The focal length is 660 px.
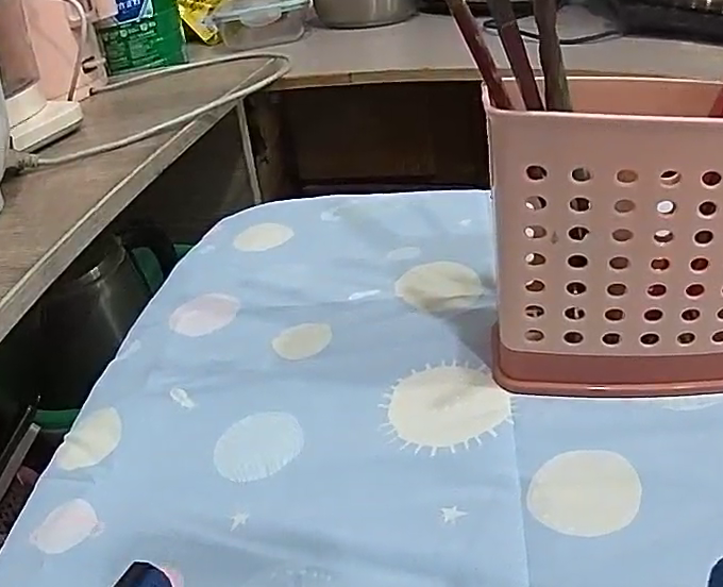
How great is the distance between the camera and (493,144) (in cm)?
26.3

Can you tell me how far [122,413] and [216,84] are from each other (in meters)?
0.438

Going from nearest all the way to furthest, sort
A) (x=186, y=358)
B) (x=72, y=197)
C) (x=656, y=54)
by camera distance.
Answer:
(x=186, y=358), (x=72, y=197), (x=656, y=54)

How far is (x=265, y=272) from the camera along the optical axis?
0.456 metres

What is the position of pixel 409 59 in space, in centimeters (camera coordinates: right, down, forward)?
(5.4, -29.3, 77.8)

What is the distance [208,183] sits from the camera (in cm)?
81.7

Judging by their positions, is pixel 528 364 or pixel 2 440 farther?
pixel 2 440

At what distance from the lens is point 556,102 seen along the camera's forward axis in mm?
246

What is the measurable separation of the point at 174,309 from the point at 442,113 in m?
0.556

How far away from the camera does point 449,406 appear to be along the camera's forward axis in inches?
12.63

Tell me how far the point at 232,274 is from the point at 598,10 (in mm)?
869

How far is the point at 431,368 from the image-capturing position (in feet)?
1.141

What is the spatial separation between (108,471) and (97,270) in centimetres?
37.4

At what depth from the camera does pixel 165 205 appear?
82.3cm

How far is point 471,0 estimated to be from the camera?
95.9cm

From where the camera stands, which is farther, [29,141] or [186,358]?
[29,141]

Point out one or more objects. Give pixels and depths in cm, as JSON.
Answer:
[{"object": "pink perforated utensil holder", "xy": [669, 249], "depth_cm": 26.5}, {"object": "light blue planet-print cloth", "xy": [541, 531], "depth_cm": 25.0}]

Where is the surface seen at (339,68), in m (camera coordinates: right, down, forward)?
(-0.031, -0.278, 0.777)
